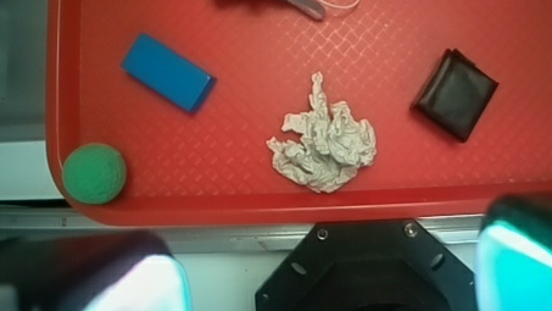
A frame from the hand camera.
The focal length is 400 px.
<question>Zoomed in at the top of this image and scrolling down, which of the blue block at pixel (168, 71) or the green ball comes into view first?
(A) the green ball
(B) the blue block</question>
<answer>(B) the blue block</answer>
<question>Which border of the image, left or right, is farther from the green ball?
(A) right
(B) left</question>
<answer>(A) right</answer>
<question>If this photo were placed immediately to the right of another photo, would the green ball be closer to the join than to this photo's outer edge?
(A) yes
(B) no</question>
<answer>(A) yes</answer>
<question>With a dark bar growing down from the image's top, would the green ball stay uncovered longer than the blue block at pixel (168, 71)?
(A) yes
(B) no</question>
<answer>(A) yes</answer>
